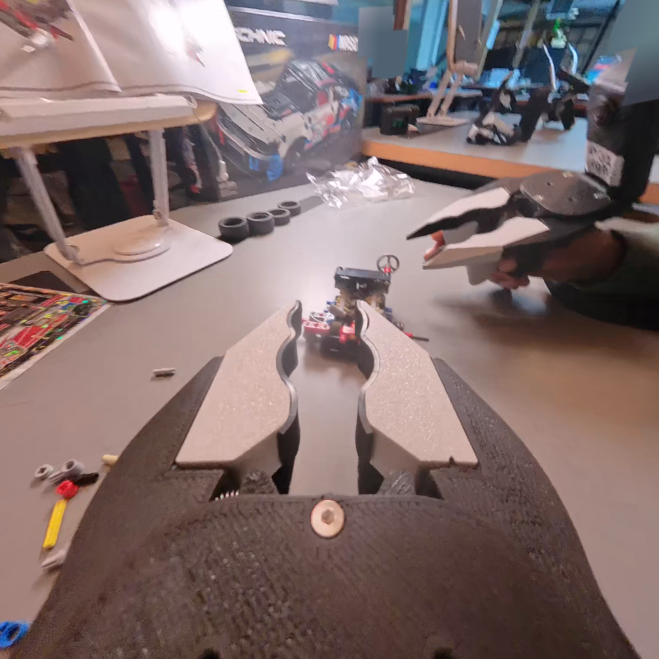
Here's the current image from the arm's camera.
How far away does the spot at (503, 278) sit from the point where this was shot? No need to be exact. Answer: 28 centimeters
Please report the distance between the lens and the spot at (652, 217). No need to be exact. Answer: 50 centimeters
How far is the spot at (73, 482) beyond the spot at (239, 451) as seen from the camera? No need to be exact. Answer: 10 centimeters
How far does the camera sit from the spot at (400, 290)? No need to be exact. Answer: 33 centimeters
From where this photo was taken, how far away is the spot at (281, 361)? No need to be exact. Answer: 9 centimeters
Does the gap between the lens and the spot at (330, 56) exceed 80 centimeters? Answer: no
